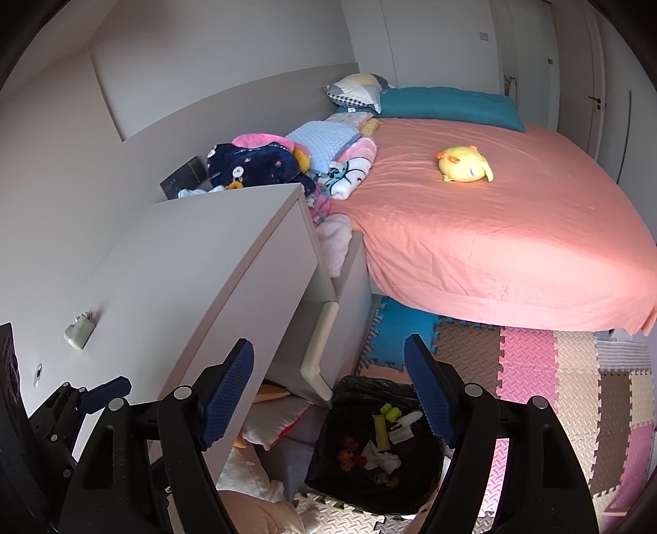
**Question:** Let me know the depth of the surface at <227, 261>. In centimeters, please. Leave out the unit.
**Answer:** 29.6

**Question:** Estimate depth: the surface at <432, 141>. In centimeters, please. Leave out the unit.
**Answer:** 109.7

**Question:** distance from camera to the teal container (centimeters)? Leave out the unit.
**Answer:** no teal container in view

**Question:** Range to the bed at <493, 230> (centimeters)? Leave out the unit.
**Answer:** 62.2

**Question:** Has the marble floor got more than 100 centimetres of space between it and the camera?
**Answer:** can't see any marble floor

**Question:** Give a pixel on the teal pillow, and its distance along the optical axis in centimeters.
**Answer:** <448, 105>, 128.6 centimetres

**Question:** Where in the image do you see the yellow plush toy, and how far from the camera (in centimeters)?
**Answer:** <466, 164>, 73.9 centimetres

